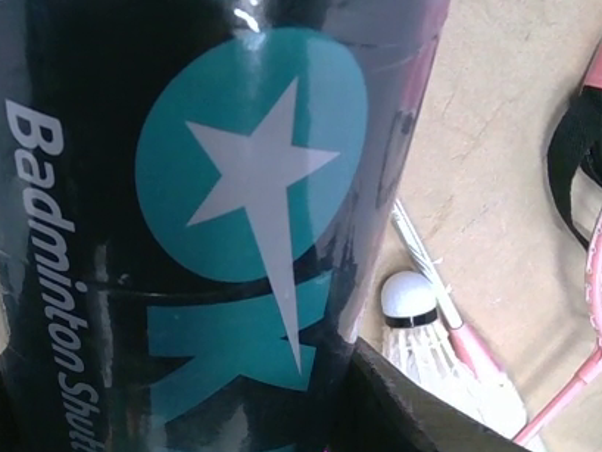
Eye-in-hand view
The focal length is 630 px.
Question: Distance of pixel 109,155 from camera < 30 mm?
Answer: No

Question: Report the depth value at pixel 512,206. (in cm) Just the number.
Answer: 35

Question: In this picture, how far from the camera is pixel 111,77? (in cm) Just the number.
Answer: 6

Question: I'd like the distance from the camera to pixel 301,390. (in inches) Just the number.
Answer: 4

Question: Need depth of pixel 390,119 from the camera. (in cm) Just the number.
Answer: 8

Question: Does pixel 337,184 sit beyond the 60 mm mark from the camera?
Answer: Yes

